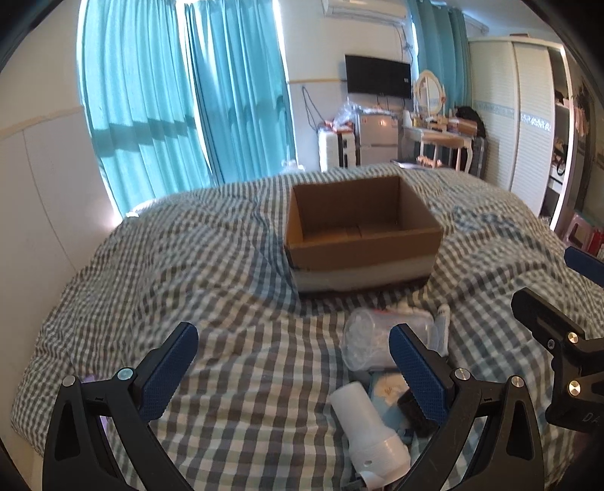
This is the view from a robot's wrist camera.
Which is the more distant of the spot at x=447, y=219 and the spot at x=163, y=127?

The spot at x=163, y=127.

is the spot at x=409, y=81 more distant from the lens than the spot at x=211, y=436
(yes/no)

Yes.

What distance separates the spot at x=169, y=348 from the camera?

7.9cm.

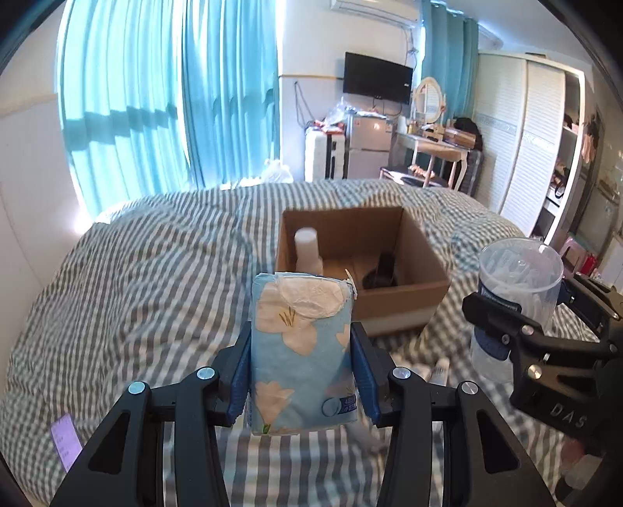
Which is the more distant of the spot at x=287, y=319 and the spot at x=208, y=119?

The spot at x=208, y=119.

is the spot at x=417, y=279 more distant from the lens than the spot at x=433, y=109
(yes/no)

No.

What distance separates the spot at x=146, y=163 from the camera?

117.6cm.

